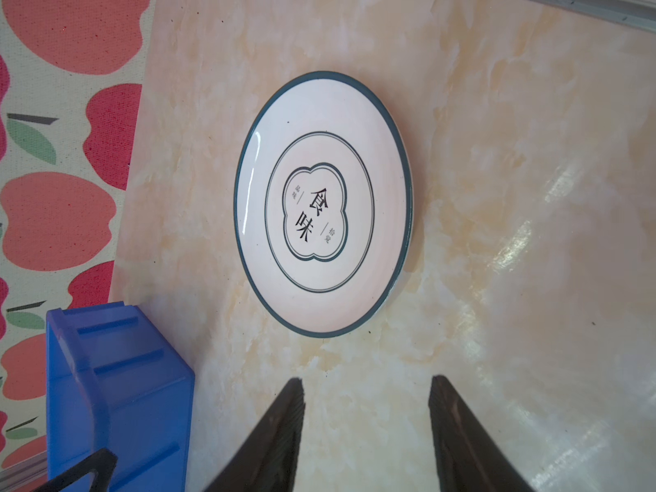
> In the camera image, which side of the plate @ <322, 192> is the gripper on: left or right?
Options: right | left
right
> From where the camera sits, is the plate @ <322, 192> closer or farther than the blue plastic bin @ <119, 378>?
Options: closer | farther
closer
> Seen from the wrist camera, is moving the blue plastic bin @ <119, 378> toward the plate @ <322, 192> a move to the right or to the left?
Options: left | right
right
